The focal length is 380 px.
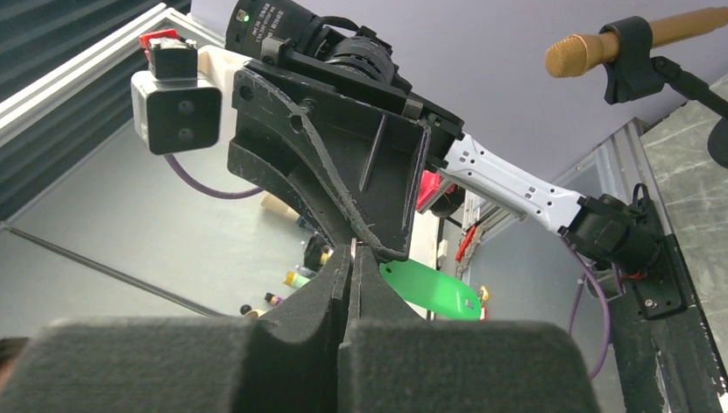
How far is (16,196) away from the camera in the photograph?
8.213ft

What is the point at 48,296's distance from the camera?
90.18 inches

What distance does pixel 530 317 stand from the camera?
0.726m

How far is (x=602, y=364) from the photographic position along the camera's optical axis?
0.541 m

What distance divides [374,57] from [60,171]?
3.343 meters

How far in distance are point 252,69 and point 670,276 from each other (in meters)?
0.587

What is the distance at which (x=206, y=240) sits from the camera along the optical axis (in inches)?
110.77

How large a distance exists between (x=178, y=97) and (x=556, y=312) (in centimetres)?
68.8

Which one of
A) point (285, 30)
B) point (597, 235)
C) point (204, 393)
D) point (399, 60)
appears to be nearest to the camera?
point (204, 393)

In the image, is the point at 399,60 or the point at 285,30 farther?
the point at 399,60

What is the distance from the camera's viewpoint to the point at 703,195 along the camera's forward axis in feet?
1.717

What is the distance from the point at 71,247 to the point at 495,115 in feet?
9.223

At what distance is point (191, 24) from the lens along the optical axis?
2.639ft

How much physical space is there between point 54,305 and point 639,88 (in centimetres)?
294.2

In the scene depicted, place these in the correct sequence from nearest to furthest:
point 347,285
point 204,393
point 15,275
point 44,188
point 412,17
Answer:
point 204,393 → point 347,285 → point 412,17 → point 15,275 → point 44,188

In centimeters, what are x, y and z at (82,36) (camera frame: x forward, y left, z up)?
(252.1, 187.3, 113.2)

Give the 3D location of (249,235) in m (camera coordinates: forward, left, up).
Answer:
(2.964, 0.890, -0.224)

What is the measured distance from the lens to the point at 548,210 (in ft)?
1.716

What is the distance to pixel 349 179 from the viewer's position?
17.1 centimetres

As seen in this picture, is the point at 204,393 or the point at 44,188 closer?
the point at 204,393

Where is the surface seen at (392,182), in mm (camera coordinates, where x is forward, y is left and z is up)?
(175, -13, 11)

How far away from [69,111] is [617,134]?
3244 millimetres
